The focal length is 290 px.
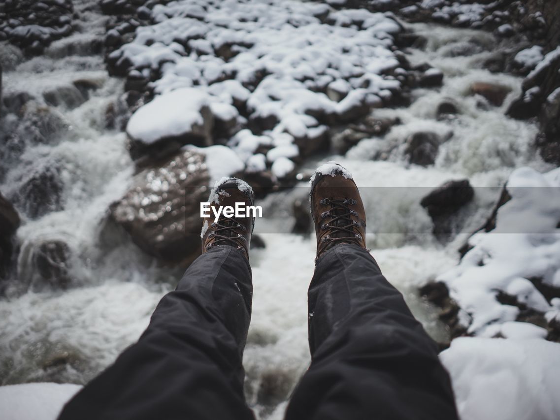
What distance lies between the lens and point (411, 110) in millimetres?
3337

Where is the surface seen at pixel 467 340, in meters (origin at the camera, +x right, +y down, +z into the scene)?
(0.66, 0.46, 1.04)

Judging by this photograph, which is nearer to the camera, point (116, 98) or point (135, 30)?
point (116, 98)

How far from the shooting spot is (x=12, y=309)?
2.05 meters

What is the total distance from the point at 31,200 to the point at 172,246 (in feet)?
5.19

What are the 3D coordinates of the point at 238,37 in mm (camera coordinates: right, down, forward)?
(-597, -2463, 4191)

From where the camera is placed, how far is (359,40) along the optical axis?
434cm

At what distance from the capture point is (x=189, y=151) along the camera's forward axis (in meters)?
2.42

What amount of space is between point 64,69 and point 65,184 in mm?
2453

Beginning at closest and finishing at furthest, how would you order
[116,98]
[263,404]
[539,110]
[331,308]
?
[331,308], [263,404], [539,110], [116,98]

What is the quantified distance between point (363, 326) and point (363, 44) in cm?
461

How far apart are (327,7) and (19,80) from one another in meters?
4.87

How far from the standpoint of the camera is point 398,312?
29.1 inches

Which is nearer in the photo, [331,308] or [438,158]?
[331,308]

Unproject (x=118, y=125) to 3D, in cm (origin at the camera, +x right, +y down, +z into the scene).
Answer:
(-179, -93, 324)

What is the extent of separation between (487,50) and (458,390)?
491cm

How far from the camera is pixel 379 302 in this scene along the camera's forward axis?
774 millimetres

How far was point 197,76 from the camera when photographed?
3.50 m

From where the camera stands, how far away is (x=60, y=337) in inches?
72.3

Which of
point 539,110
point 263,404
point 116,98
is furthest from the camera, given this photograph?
point 116,98

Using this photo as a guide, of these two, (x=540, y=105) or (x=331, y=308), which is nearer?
(x=331, y=308)

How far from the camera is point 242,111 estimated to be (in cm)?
328

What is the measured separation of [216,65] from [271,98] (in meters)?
0.96
